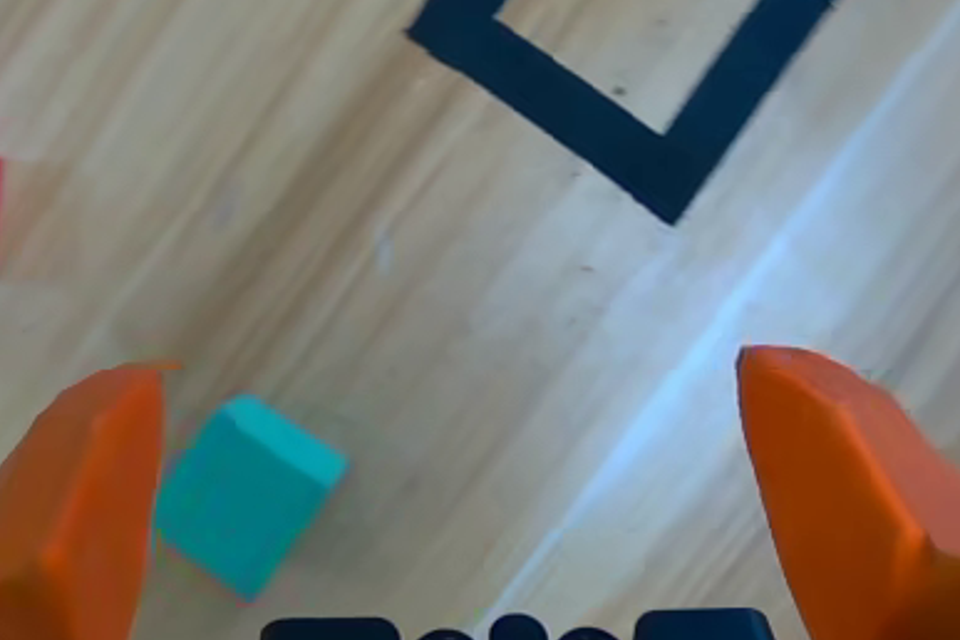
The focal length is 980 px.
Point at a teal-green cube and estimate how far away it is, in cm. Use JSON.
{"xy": [241, 492], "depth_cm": 27.6}
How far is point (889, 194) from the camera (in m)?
0.295
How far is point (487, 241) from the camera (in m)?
0.306
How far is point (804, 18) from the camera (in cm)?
29.5
